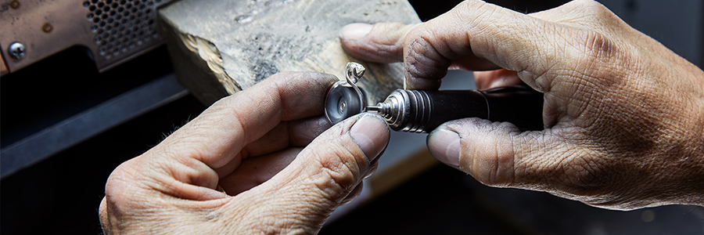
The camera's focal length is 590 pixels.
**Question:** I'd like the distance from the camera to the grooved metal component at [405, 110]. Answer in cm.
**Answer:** ~28.0cm

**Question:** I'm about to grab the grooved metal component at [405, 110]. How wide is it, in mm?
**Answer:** ~20mm

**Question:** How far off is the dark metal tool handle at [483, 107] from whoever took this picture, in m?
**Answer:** ~0.302m

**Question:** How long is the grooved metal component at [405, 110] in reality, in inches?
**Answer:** ~1.1in

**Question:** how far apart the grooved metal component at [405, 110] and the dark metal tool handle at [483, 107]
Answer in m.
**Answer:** ~0.047m

